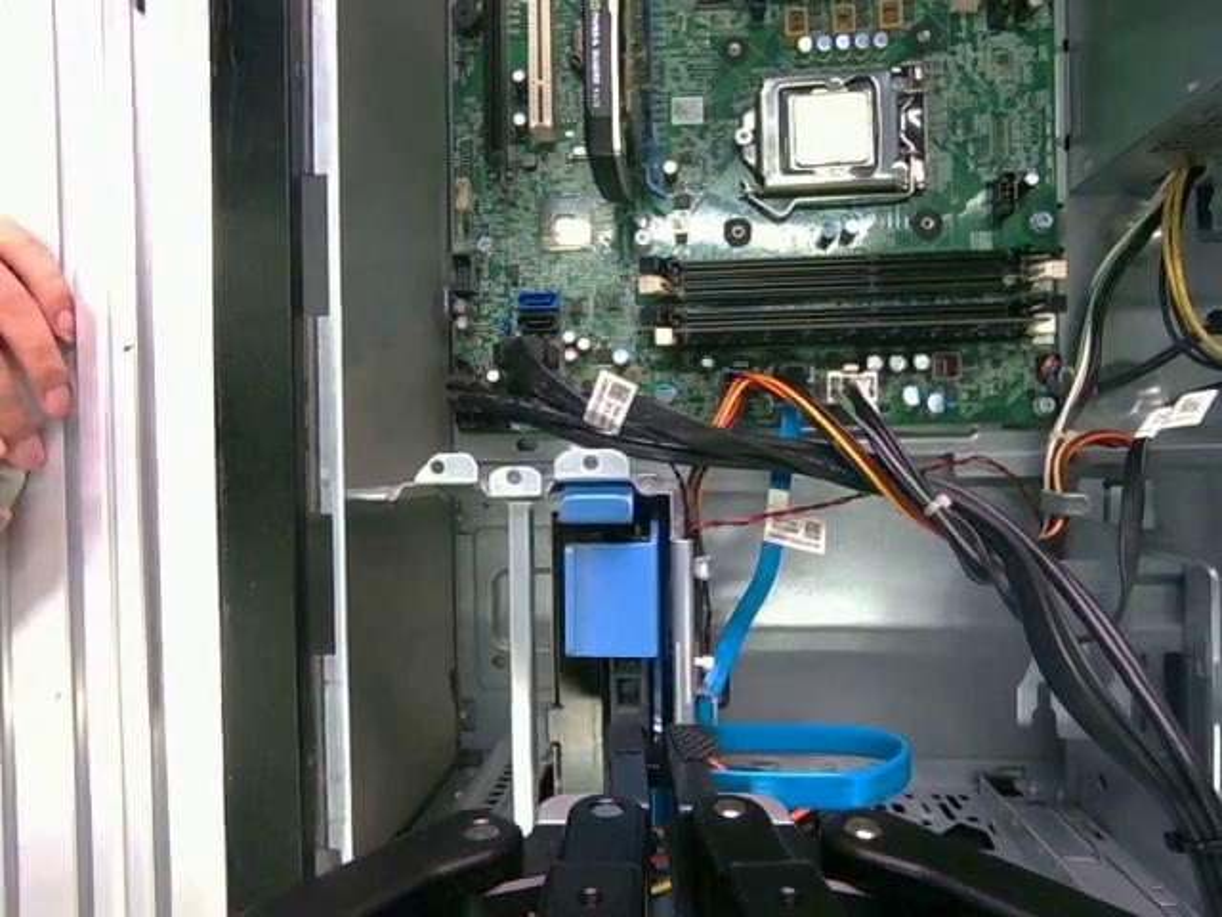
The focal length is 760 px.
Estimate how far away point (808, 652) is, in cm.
32.6
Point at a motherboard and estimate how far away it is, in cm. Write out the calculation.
Position in the image: (711, 190)
Endpoints: (453, 213), (1058, 213)
Apparent size = 1058 - 453 = 605 px
Actual size ≈ 24.6 cm
Distance from the camera = focal length × actual size / apparent size = 760 × 24.6 / 605 = 30.9 cm
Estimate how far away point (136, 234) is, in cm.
36.2
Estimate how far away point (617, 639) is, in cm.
17.5
